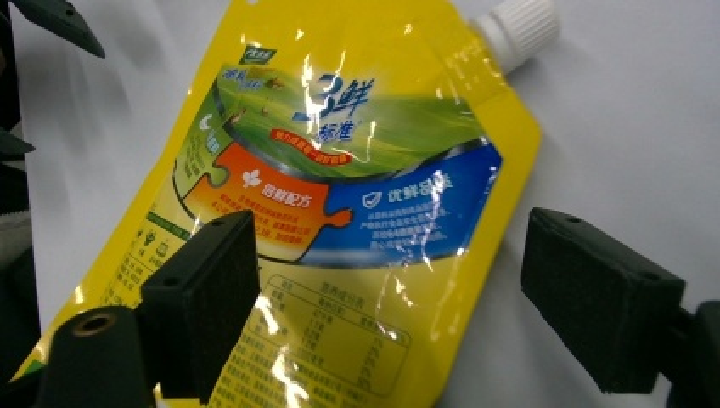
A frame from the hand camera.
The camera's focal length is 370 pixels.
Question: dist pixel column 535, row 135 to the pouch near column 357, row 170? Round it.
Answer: Approx. 2 in

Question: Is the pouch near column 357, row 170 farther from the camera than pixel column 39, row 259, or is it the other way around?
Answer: Pixel column 39, row 259

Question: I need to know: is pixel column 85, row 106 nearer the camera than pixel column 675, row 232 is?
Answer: No

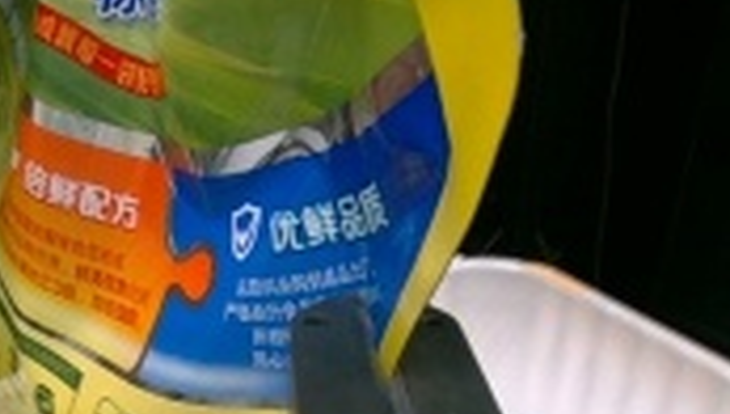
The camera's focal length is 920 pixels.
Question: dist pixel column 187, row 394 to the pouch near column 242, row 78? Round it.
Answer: Approx. 2 in

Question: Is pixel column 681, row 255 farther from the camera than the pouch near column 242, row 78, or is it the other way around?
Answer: Pixel column 681, row 255

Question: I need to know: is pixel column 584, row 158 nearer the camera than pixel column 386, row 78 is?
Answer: No

